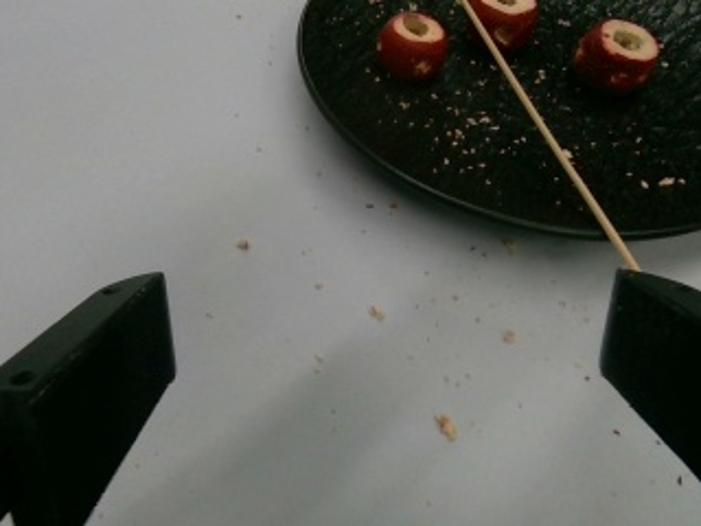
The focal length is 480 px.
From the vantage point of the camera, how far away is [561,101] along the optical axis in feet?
0.678

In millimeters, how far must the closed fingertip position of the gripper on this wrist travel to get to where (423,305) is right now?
53

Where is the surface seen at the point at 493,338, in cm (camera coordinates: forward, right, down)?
(15.7, 4.7, 2.5)

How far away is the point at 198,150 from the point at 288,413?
0.116 meters

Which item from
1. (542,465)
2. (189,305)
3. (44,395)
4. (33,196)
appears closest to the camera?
(44,395)

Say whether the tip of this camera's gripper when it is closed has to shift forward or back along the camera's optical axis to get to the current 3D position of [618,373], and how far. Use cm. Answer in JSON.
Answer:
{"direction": "back", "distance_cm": 2.1}

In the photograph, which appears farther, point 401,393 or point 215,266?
point 215,266

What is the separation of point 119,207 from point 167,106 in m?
0.057

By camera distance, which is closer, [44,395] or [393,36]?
[44,395]

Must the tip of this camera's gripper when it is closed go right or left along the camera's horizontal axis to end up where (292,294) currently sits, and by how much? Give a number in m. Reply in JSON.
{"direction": "left", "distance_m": 0.027}

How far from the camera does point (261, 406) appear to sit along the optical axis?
0.143 meters

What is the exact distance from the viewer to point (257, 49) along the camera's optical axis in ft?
0.763

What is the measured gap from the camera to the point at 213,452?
136mm

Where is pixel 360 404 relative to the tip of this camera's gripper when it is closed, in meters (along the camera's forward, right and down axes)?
(0.031, -0.004, 0.035)

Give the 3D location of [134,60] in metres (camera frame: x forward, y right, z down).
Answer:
(0.226, -0.104, -0.098)

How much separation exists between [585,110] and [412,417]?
0.151 metres

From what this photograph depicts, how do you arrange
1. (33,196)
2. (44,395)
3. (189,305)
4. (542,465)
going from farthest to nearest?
(33,196), (189,305), (542,465), (44,395)

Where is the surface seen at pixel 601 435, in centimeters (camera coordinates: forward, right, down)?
(14.2, 7.4, 5.1)

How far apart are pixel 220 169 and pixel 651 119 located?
181mm

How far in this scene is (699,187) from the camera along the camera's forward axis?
0.171 m

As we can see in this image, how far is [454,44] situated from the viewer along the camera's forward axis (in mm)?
225

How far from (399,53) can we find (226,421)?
0.510 feet

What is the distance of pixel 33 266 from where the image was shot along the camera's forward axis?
16.5cm

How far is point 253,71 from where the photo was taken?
0.224 m

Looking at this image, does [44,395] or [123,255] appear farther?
[123,255]

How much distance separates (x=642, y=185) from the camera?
0.174m

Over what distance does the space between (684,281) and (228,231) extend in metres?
0.165
